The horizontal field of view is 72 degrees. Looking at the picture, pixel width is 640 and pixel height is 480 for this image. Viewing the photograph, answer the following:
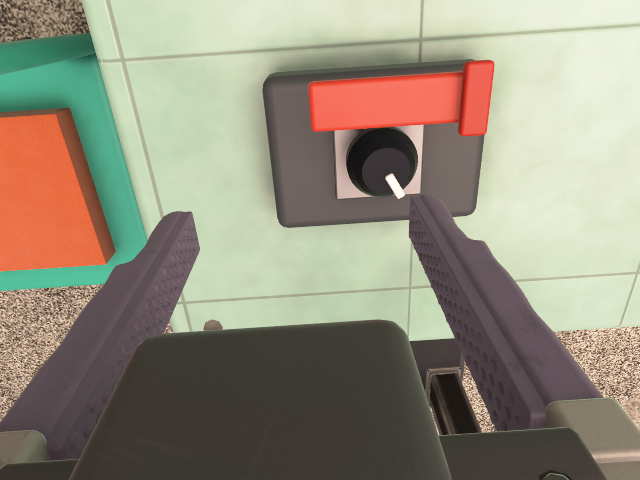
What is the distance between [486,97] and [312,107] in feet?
0.407

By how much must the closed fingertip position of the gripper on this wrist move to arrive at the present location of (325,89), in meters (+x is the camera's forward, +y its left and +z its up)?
(0.148, -0.011, 0.102)

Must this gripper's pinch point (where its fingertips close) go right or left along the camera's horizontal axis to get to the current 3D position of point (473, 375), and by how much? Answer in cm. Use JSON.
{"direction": "right", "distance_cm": 4.3}

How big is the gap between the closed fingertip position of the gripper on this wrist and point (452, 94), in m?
0.209

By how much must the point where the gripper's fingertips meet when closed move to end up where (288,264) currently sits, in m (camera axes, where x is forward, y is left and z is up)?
(0.392, 0.034, -0.038)

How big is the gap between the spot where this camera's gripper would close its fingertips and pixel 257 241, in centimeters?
38.2

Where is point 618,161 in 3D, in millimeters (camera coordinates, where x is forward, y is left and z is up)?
(508, -344, 90)

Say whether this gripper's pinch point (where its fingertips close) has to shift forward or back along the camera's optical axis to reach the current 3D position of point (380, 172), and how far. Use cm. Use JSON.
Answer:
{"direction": "forward", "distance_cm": 23.2}

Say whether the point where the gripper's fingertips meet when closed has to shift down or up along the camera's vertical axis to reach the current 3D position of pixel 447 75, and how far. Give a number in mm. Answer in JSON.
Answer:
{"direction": "up", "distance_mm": 112}

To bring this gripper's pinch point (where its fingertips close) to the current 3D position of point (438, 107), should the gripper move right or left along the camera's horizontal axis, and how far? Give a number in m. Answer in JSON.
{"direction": "right", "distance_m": 0.094}

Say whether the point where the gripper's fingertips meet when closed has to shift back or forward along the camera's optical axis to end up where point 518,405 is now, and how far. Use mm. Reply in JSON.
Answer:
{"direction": "back", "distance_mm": 88}

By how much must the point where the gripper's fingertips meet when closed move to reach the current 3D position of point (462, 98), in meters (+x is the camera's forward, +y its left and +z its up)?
(0.148, -0.109, 0.095)

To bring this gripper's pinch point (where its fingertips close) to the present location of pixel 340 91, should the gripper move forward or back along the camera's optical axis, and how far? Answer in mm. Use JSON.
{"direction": "forward", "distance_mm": 149}

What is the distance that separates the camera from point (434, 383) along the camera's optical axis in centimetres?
127.6

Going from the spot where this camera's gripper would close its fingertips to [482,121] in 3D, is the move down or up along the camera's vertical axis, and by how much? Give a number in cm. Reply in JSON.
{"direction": "up", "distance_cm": 8.0}

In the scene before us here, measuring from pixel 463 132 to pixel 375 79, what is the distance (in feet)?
0.248

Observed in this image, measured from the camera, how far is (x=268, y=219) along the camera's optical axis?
20.88 inches

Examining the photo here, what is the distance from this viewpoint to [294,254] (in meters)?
0.554

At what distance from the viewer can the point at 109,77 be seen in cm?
45.1

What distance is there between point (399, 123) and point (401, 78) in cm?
3.2
